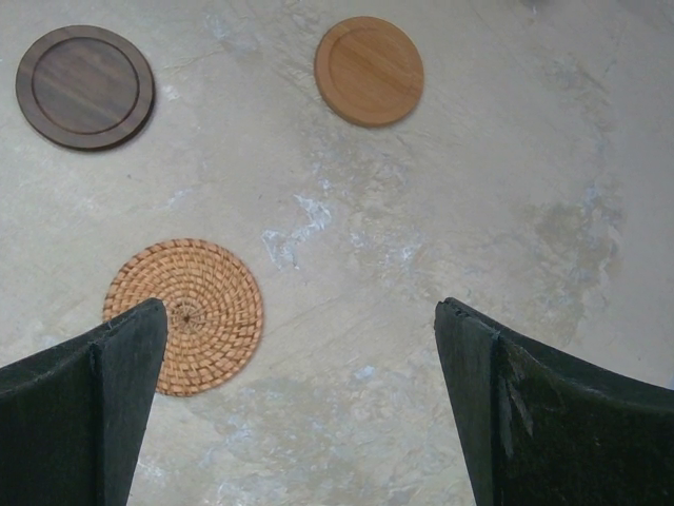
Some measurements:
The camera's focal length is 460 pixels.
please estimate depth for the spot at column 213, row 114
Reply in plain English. About 33 cm.
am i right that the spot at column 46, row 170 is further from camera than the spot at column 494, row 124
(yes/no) No
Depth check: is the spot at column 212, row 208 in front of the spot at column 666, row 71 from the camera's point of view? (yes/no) Yes
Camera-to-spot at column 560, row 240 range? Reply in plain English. The depth is 40 cm.
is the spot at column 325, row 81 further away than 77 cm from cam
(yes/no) No
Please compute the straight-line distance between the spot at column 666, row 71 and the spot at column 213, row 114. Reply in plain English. Around 43 cm.
